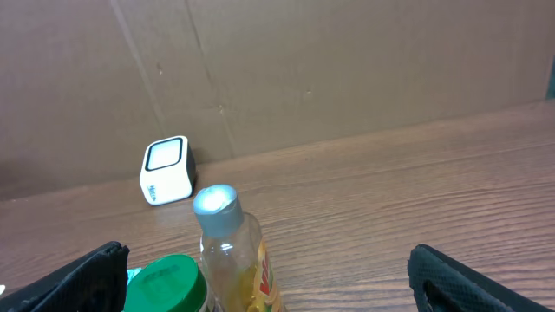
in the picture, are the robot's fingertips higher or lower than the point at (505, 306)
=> Higher
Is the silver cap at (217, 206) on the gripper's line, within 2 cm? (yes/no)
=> No
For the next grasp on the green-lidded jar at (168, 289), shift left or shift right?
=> Left
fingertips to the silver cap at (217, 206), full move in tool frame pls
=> 3.8 cm left, then 3.6 cm down, then 8.0 cm forward
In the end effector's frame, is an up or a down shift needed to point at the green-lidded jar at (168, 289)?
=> Down
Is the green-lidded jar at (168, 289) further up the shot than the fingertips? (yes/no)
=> No
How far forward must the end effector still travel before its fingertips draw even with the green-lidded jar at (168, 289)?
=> 9.3 cm
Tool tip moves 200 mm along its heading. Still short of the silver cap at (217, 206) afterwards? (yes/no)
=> No
